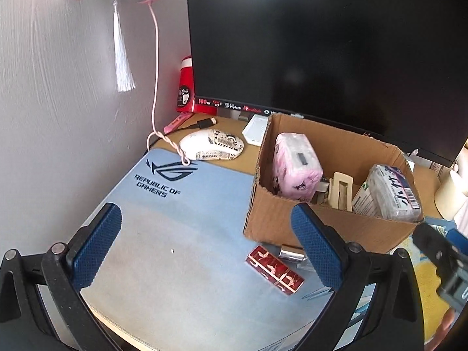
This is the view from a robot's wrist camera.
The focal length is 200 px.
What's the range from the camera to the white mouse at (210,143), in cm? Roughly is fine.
about 35 cm
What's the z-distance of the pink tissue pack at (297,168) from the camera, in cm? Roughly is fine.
about 18 cm
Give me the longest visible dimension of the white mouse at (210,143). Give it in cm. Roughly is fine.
about 12 cm
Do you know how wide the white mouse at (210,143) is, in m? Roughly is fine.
about 0.06 m
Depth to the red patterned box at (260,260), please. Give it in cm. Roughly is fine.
about 19 cm
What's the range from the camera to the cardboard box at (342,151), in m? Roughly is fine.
about 0.27 m
